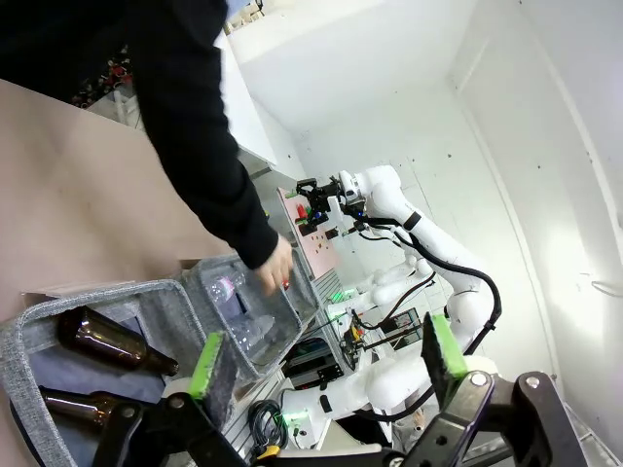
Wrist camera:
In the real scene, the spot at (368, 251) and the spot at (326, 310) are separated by 5.0 feet, point to point.
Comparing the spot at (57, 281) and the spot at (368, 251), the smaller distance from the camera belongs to the spot at (57, 281).
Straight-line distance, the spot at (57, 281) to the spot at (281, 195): 6.3 feet.
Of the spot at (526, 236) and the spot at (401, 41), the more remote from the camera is the spot at (526, 236).
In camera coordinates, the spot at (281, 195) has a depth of 7.3 feet.
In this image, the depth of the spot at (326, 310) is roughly 7.7 feet.
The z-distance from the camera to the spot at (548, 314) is 10.3 feet.
